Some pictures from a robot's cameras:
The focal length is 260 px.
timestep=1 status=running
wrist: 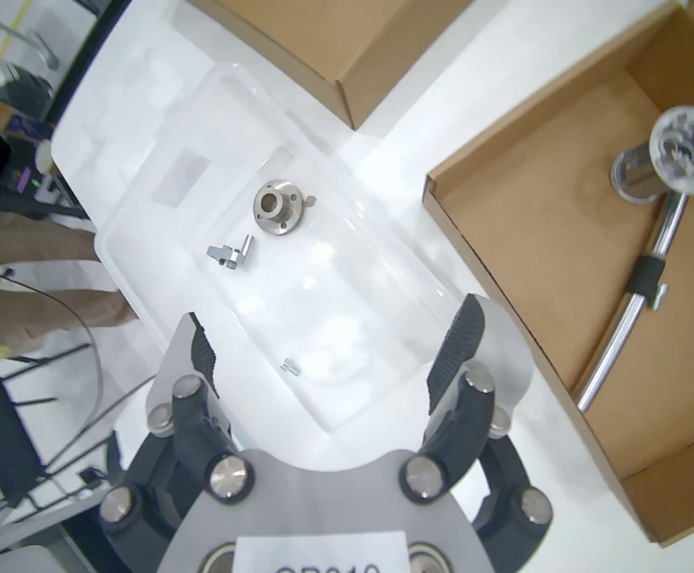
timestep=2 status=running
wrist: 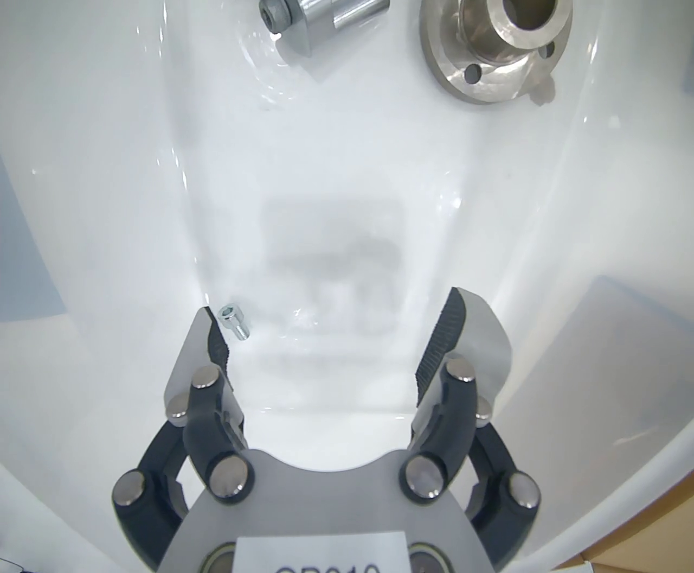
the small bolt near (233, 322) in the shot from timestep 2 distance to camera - 0.150 m
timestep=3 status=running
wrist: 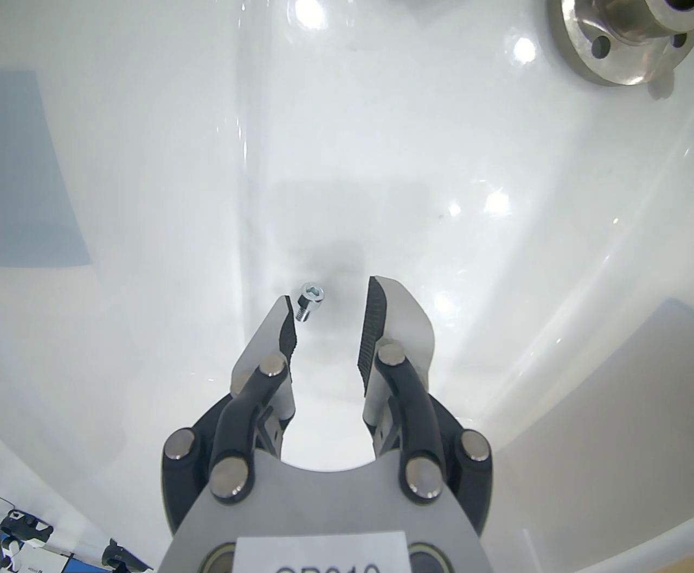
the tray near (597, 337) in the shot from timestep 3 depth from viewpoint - 0.139 m
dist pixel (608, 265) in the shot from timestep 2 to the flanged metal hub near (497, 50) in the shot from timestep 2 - 0.143 m
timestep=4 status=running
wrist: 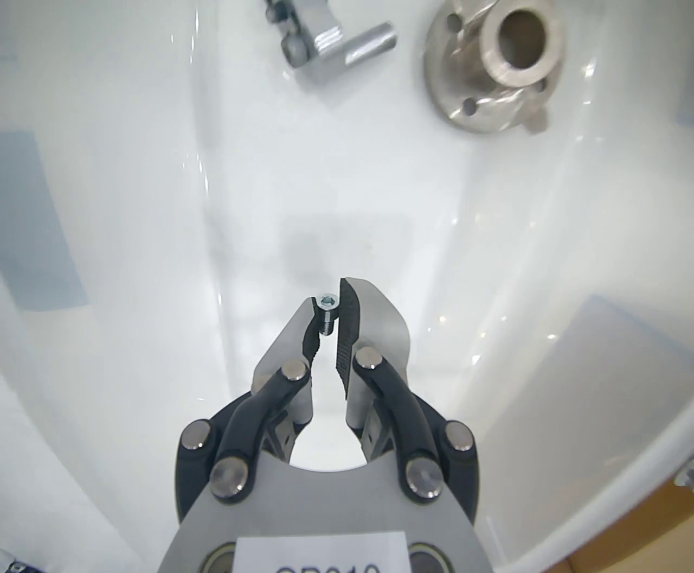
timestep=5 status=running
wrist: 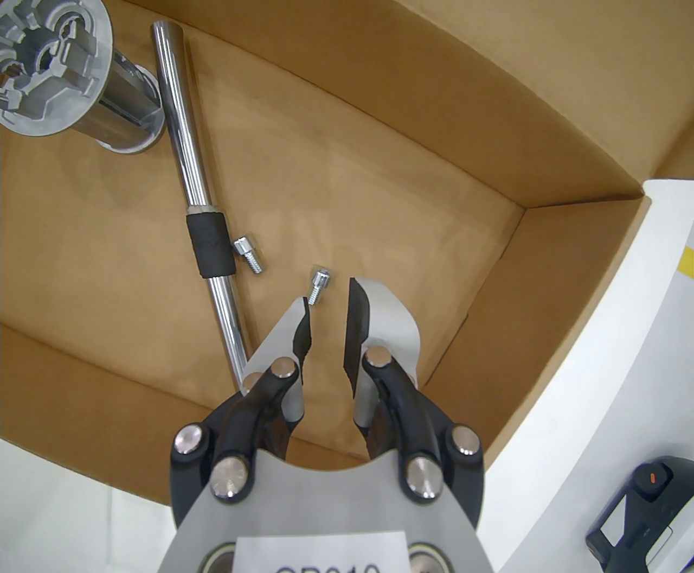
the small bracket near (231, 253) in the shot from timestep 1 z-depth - 0.285 m
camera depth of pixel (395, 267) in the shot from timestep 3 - 0.130 m
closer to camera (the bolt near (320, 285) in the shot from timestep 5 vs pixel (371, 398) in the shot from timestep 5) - pixel (371, 398) in the shot from timestep 5
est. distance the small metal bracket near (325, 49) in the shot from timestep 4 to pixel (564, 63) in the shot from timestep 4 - 0.107 m
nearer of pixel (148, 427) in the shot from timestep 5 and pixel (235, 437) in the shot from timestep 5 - pixel (235, 437) in the shot from timestep 5
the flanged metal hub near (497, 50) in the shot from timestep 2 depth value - 0.082 m
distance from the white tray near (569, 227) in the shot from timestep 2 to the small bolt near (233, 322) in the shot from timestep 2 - 0.192 m
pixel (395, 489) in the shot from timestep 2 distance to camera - 0.055 m
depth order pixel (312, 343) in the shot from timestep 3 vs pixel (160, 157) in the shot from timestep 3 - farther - pixel (312, 343) in the shot from timestep 3
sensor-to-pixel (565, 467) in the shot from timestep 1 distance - 0.220 m
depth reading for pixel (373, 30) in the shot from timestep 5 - 0.083 m
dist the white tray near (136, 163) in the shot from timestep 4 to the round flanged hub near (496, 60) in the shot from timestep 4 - 0.161 m
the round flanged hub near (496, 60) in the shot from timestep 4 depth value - 0.085 m
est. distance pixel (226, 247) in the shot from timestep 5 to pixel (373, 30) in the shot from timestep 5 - 0.112 m
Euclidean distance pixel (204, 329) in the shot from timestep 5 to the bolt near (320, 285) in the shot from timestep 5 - 0.077 m
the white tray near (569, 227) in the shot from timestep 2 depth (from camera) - 0.133 m
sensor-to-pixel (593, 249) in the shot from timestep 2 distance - 0.140 m
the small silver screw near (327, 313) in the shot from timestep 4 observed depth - 0.116 m
